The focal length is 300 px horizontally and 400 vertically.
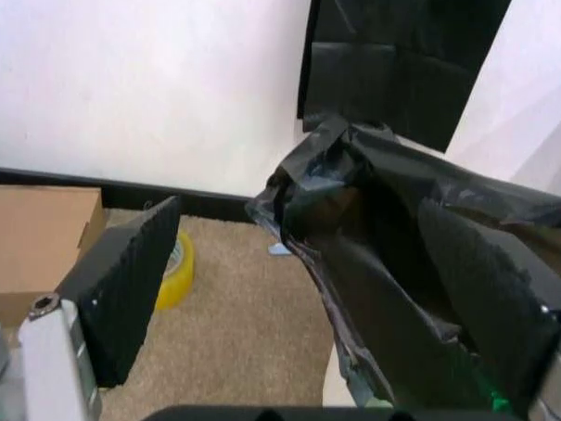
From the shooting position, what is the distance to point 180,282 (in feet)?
1.69

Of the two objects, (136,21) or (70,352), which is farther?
(136,21)

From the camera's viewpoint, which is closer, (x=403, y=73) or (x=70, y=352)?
(x=70, y=352)

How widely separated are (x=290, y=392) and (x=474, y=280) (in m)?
0.42

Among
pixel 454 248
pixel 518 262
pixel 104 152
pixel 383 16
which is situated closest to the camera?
pixel 518 262

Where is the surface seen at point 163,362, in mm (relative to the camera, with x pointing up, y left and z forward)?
(-174, 178, 453)

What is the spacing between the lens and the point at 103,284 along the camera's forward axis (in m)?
0.07

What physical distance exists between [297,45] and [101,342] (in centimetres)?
51.7

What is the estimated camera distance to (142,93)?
1.754 feet

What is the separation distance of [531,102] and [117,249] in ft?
2.58

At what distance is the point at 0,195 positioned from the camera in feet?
1.67

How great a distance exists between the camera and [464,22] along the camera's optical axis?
48.0 cm

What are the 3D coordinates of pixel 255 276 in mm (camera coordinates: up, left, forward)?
(-99, 49, 596)

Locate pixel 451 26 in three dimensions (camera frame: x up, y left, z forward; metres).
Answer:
(0.222, -0.275, 0.484)

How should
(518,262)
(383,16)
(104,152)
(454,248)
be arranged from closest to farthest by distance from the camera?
1. (518,262)
2. (454,248)
3. (383,16)
4. (104,152)

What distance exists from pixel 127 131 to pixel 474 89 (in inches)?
26.54

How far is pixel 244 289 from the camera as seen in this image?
0.57m

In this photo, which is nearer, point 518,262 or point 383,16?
point 518,262

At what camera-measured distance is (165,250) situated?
10.6 centimetres

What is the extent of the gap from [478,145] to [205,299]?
0.62 meters

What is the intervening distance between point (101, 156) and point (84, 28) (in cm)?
18.0

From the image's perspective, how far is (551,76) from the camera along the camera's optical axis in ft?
1.93

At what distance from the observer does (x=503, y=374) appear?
8.3 cm
